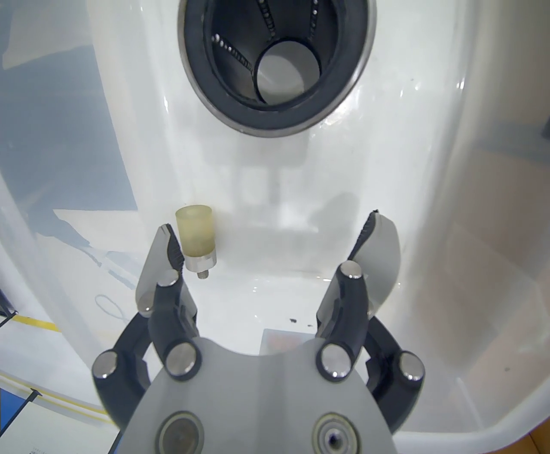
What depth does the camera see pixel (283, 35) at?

About 10 centimeters

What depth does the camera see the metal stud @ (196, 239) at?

About 14 centimeters

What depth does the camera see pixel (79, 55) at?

About 30 centimeters

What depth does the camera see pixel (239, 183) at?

About 14 centimeters

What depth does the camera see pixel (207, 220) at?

About 15 centimeters

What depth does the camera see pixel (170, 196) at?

About 16 centimeters

